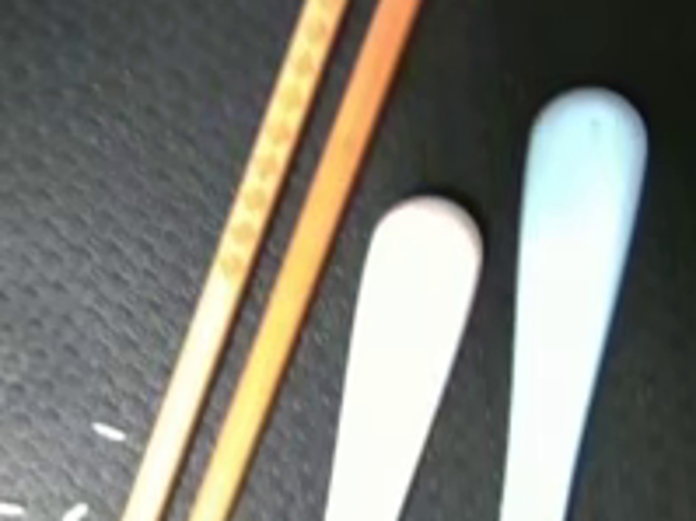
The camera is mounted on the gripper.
* **distance between the spot at 257,190 and the spot at 512,361 (mm):** 62
* **distance between the spot at 470,22 and the spot at 166,316 (mm):** 85
* **distance between the spot at 568,68 and the spot at 243,75 (mm):** 64
* **the spot at 166,316 z distance from camera (mm):** 237
* **the spot at 568,68 camera depth (mm):** 234
* **the spot at 117,166 z-depth (mm):** 236
* **lens-to-spot at 512,361 distance (mm):** 237
